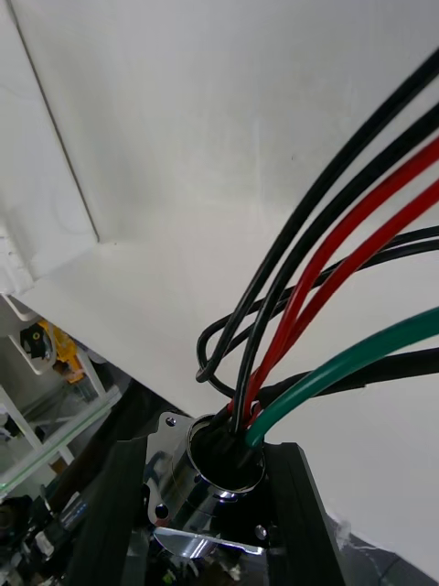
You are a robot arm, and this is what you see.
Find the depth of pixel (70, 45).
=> 26.2 cm
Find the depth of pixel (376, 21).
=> 13.9 cm
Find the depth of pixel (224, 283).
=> 27.7 cm
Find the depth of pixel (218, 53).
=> 18.9 cm
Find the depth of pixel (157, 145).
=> 25.2 cm
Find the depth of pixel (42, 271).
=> 36.4 cm
